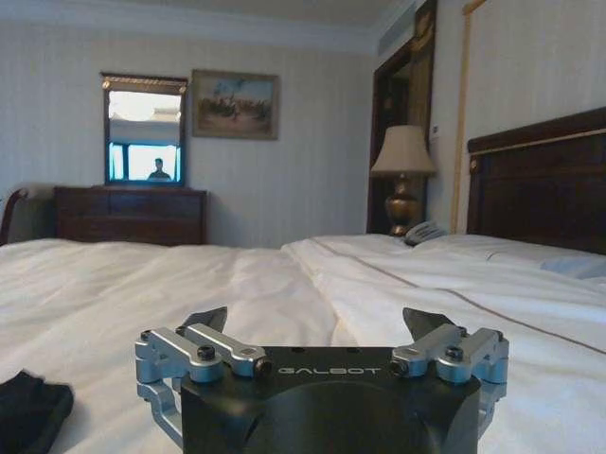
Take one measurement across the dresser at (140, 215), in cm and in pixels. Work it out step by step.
Physical size: about 113.0 cm
Opposite edges: (56, 214), (205, 217)
Size in the image = sqrt((205 - 56)^2 + (217 - 214)^2) = 149 px
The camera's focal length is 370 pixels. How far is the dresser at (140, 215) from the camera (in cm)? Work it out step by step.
Depth = focal length * physical size / size in the image = 370 * 113.0 / 149 = 280.6 cm
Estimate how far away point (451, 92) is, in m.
2.30
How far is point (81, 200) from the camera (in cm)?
286.9
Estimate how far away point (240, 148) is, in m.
3.50
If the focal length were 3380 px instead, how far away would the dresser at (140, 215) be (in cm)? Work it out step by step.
Depth = focal length * physical size / size in the image = 3380 * 113.0 / 149 = 2563.4 cm
